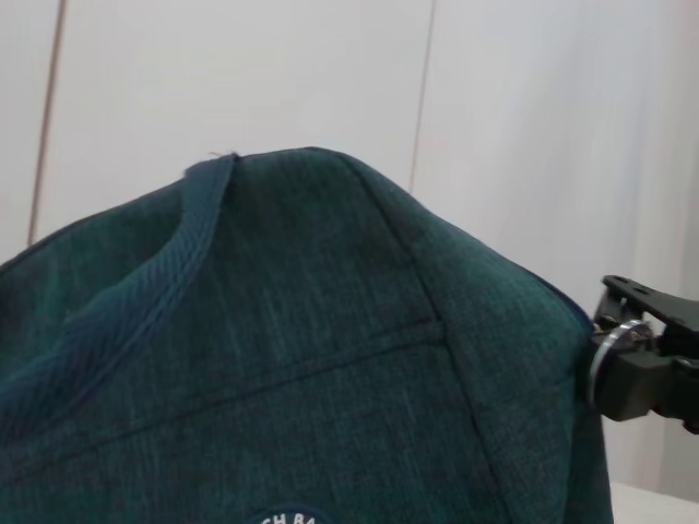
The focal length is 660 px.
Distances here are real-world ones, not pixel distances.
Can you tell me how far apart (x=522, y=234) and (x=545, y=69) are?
0.706 feet

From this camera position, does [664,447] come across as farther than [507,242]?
Yes

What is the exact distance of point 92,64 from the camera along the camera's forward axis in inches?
15.94

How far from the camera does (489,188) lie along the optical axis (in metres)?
0.79

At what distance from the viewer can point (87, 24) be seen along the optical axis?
400mm

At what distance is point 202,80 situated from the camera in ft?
1.53

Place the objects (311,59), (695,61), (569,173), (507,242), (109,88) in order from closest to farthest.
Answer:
(109,88) → (311,59) → (507,242) → (569,173) → (695,61)

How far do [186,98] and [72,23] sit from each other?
87 millimetres

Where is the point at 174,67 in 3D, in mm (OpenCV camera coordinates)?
(-113, -133, 448)

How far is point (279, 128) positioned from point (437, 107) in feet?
0.75

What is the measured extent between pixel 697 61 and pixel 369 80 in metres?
1.11

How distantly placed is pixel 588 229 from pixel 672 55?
19.22 inches

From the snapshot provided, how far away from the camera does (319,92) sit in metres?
0.56

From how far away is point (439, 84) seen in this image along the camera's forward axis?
687 millimetres

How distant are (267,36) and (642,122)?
0.89 m

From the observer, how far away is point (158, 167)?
0.45 metres

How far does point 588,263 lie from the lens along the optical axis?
1035 mm

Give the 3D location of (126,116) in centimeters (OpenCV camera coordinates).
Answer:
(-13.7, -9.4, 42.5)

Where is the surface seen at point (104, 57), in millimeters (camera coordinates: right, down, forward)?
(-145, -127, 410)

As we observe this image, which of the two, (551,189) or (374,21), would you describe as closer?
(374,21)

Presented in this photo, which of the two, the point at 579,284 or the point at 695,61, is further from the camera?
the point at 695,61

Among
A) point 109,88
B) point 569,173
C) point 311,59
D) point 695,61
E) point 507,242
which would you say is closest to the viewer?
point 109,88

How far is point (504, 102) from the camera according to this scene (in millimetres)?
792
